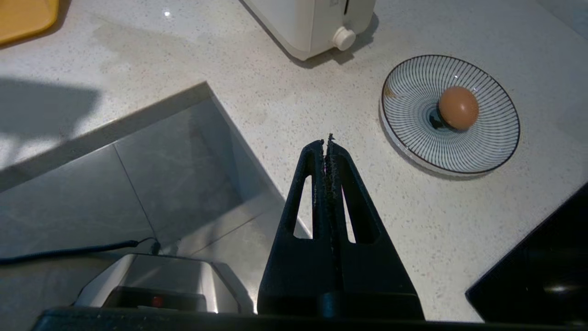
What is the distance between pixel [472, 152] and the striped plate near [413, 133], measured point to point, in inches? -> 3.1
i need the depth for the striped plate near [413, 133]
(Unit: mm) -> 378
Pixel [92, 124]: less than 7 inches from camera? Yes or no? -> no
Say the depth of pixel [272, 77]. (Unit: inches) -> 16.1
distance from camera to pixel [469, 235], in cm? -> 33.7
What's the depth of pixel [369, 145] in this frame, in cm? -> 37.7
